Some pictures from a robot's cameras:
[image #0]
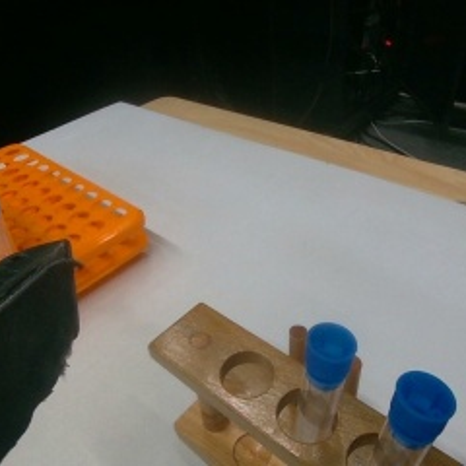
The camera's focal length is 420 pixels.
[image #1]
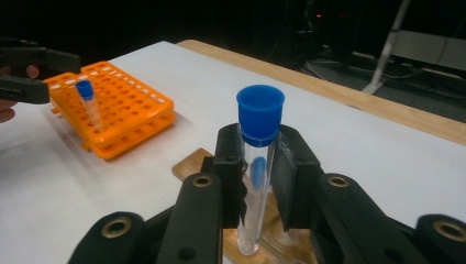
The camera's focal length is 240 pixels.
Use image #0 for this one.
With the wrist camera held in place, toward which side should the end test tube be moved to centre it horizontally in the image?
left
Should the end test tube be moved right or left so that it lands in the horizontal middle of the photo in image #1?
right
